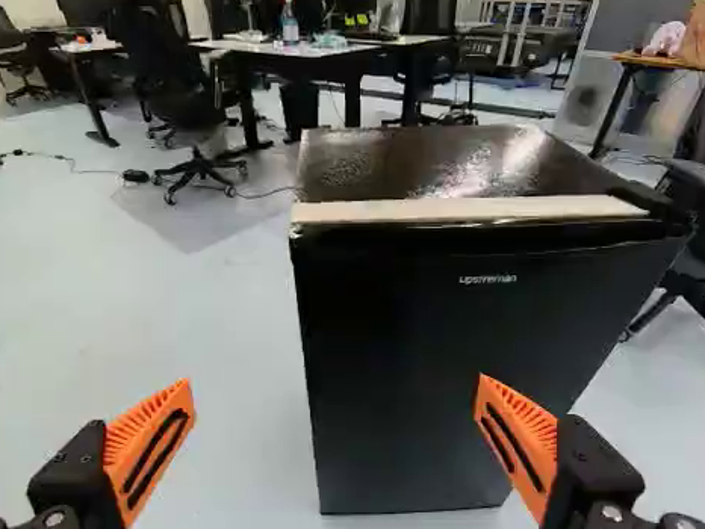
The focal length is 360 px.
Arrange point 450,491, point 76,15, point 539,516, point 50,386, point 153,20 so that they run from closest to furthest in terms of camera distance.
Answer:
point 539,516, point 450,491, point 50,386, point 153,20, point 76,15

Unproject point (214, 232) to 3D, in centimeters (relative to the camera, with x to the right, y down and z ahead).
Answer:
(-79.8, -18.0, 207.5)

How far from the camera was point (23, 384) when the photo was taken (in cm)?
115.6

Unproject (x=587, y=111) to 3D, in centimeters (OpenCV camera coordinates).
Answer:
(194.9, -125.7, 324.1)

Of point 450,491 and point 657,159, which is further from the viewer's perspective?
point 657,159

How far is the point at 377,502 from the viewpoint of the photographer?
804 mm

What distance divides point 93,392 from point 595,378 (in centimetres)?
170.5

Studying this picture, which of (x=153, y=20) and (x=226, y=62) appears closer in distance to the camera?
(x=153, y=20)

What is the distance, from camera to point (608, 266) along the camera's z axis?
454 millimetres

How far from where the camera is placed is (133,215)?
89.31 inches

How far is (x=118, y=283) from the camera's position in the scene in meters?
1.662

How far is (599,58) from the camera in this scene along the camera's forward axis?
2.969m

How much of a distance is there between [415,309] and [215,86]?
200.4cm

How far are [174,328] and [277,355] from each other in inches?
18.21

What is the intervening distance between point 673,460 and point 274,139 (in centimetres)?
351.6

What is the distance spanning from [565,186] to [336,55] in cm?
160.7

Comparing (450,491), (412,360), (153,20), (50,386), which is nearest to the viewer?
(412,360)

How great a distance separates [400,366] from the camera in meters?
0.529

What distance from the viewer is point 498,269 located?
44.3 centimetres

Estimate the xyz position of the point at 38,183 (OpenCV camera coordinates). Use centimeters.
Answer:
(-247.1, -63.4, 278.6)

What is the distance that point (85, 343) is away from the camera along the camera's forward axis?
1.324 meters

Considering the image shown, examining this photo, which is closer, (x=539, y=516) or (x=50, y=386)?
(x=539, y=516)

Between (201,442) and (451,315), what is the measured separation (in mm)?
895
